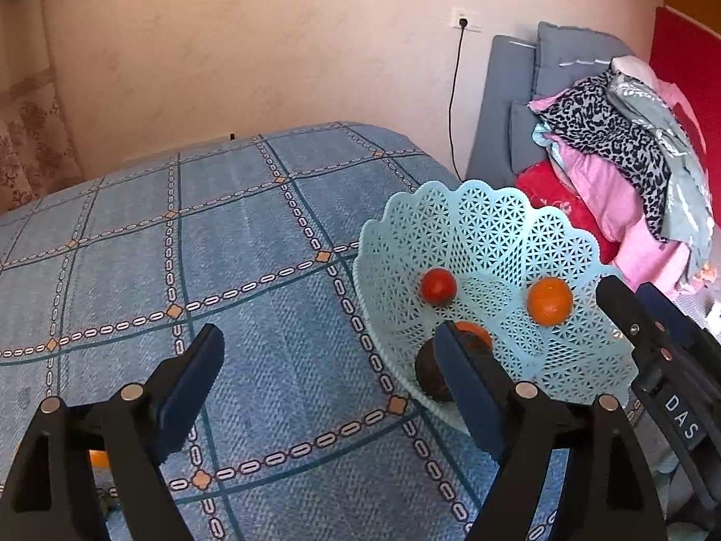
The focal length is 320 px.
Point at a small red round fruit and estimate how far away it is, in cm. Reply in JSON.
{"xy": [438, 286], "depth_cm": 21.3}
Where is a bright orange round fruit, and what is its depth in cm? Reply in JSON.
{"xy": [550, 302], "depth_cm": 18.7}
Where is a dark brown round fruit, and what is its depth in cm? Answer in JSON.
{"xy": [428, 373], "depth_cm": 13.7}
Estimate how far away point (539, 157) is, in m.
1.12
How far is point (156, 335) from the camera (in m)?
0.20
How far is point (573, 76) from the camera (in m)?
0.97
